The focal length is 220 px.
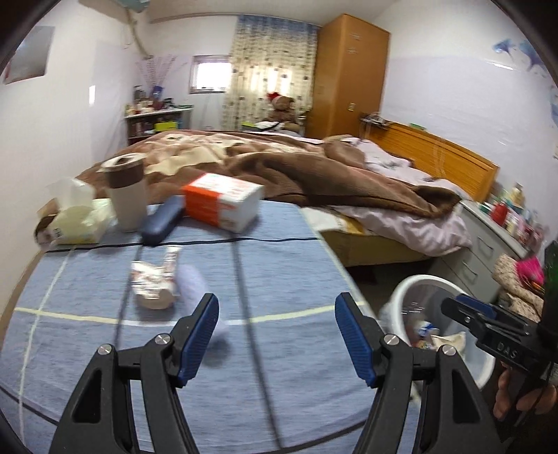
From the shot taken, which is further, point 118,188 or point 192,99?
point 192,99

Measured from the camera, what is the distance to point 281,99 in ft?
7.116

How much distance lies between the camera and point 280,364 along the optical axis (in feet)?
0.647

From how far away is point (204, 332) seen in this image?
94 millimetres

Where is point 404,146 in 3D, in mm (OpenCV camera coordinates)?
(1040, -761, 1382)

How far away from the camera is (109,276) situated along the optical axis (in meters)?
0.248

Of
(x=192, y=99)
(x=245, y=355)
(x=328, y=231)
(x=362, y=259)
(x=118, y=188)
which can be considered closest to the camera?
(x=245, y=355)

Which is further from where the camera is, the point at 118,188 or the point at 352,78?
the point at 352,78

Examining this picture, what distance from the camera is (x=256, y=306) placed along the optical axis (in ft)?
0.837

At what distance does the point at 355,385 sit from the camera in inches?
7.04

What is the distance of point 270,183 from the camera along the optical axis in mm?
703

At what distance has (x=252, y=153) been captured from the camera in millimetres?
772

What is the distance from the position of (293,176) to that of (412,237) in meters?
0.497

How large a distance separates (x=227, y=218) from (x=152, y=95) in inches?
104.72

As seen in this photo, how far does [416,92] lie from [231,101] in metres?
1.991

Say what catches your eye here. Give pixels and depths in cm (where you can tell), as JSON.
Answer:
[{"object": "lilac roll", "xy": [196, 291], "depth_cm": 22.3}, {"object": "cable", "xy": [250, 239]}]

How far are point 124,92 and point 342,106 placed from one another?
228.1 centimetres

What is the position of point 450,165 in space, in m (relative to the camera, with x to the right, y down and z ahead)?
(1.124, -0.487, 0.978)
